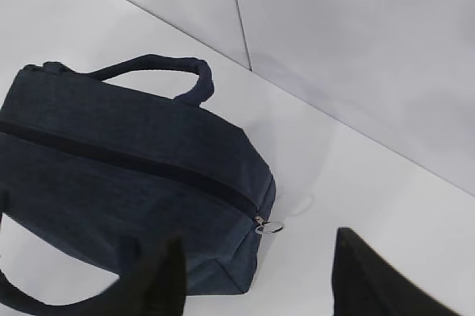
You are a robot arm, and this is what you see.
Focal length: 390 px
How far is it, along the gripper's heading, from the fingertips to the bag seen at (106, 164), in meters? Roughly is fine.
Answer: It's 0.17 meters.
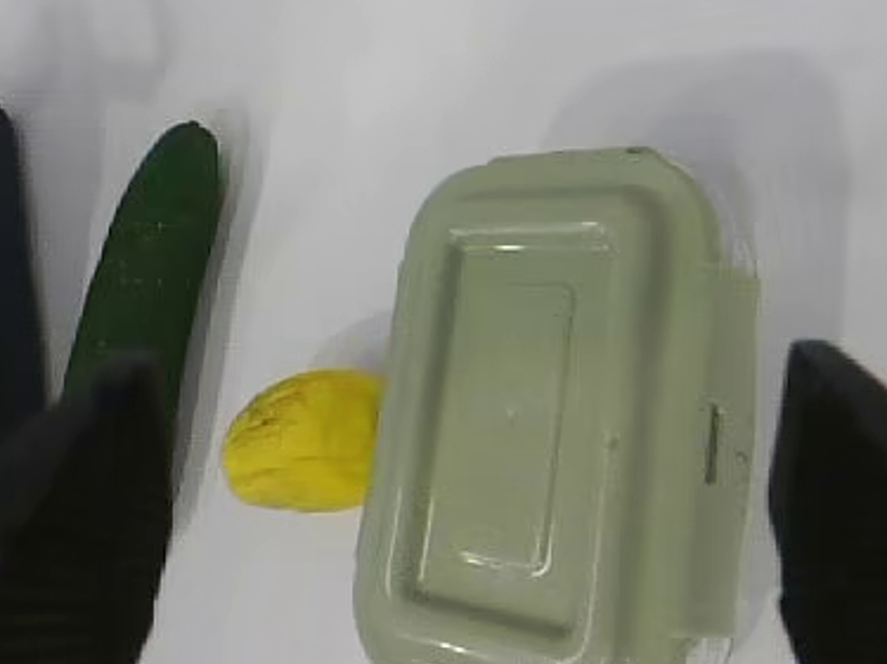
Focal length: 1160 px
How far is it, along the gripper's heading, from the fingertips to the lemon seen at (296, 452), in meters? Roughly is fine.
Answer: It's 0.20 meters.
